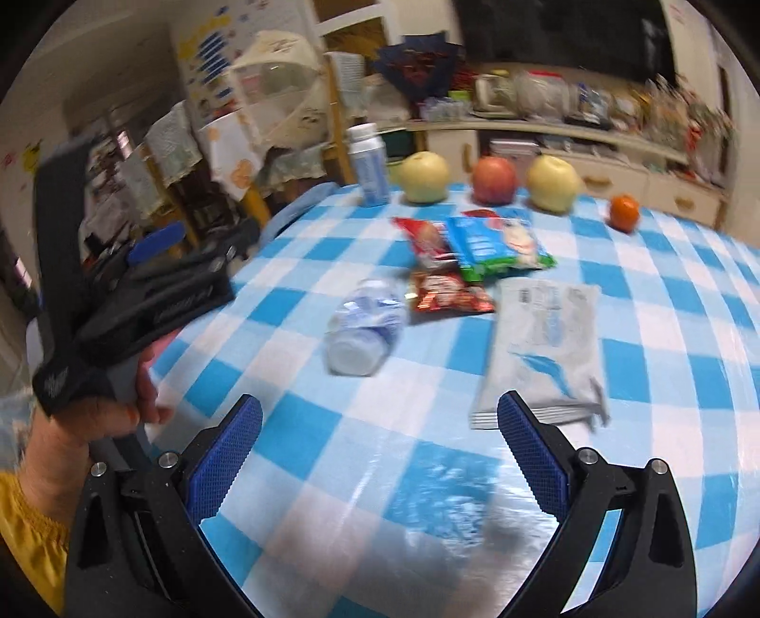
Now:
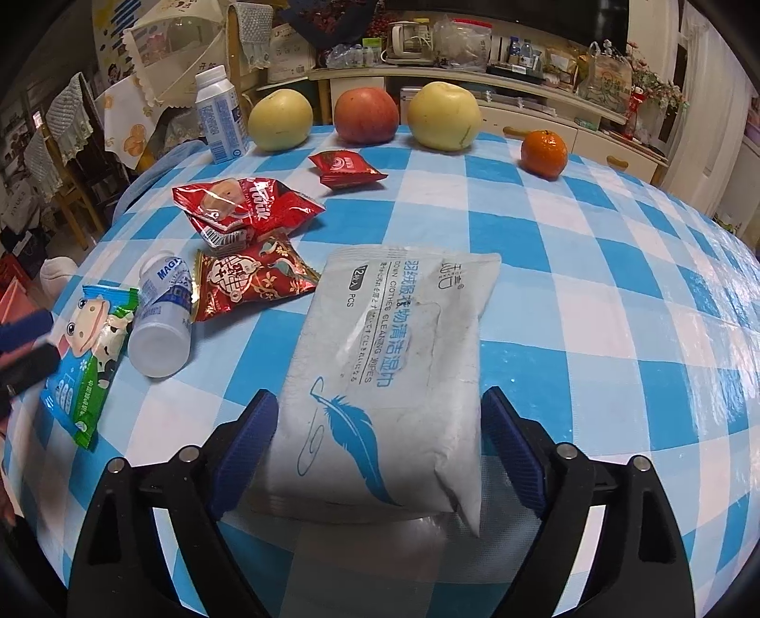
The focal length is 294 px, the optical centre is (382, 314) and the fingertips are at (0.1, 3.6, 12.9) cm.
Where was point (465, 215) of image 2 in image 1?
[576, 262]
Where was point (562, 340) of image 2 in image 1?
[640, 339]
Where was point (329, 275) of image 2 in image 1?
[507, 296]
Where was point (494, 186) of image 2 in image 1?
[592, 241]
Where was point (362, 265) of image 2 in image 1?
[523, 288]
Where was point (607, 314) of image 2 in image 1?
[667, 325]
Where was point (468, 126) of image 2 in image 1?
[571, 193]
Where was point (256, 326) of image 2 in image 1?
[458, 325]
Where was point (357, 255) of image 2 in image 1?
[519, 283]
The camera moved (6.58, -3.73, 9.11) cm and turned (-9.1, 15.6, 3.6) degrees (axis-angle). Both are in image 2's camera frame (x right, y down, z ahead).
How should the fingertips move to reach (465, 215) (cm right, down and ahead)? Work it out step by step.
In image 1: (576, 262)
Lens distortion: too large to triangulate
Depth ≈ 20.0 cm
Right of the camera ≈ 6.1 cm
Down from the camera ≈ -7.3 cm
Offset = (right, down, depth) − fingertips = (6.1, -7.3, 20.0) − (0.1, 3.6, 12.9) = (6.0, -10.9, 7.1) cm
If I closed now, would that point be between the fingertips? no
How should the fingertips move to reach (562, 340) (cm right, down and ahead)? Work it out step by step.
In image 1: (640, 339)
Lens distortion: noticeable, but triangulation still works here
With the camera's turn undone = (640, 339) rotated by (9.1, -15.6, -3.6) degrees = (523, 280)
Shift in y = 280 − 340 = -60 px
Pixels from centre = 280 − 314 = -34 px
Depth = (focal length × move down − pixels from centre × move ahead) / shift = (294 × (-3.73) − (-34) × 9.11) / (-60) = (-1096.62 − (-309.74)) / (-60) = -786.88 / (-60) = 13.1 cm
Right of the camera ≈ 9.3 cm
Down from the camera ≈ 1.3 cm
Offset = (right, down, depth) − fingertips = (9.3, 1.3, 13.1) − (0.1, 3.6, 12.9) = (9.2, -2.3, 0.2) cm
If I closed now, would that point be between the fingertips? no
